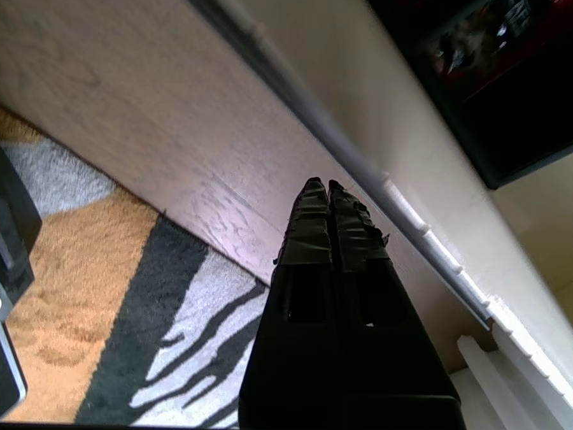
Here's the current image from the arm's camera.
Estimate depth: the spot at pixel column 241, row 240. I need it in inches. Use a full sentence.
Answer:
In this image, the depth of the spot at pixel column 241, row 240 is roughly 23.7 in.
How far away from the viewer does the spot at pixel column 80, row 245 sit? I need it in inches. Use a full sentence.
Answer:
Along the camera's viewing axis, the spot at pixel column 80, row 245 is 21.6 in out.
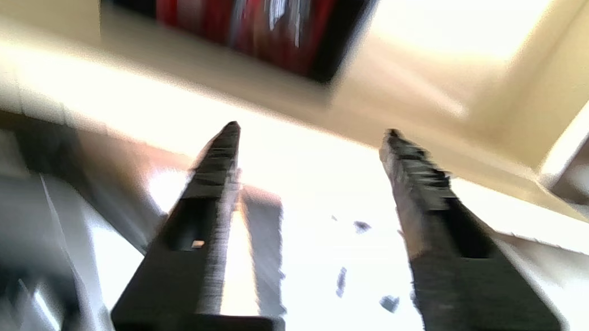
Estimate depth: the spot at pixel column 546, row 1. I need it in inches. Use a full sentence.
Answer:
In this image, the depth of the spot at pixel column 546, row 1 is roughly 11.8 in.
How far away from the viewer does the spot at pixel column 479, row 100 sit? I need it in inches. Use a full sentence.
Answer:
Along the camera's viewing axis, the spot at pixel column 479, row 100 is 13.8 in out.
